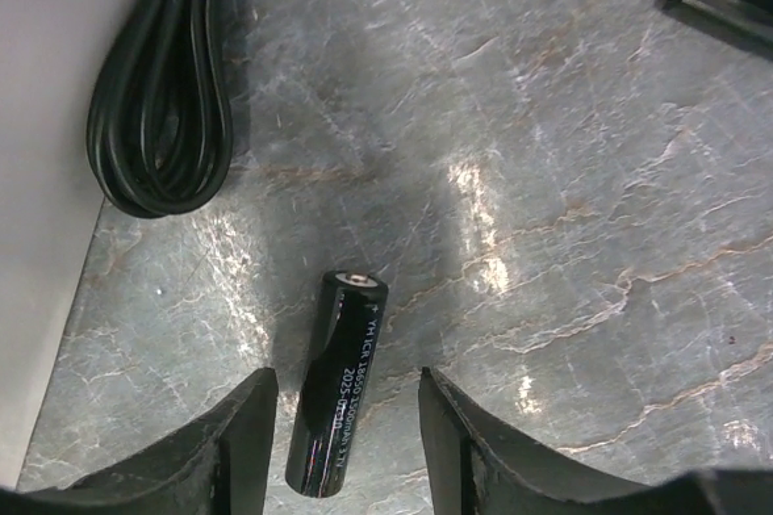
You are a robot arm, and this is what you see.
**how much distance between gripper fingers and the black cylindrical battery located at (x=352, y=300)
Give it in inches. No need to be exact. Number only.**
1

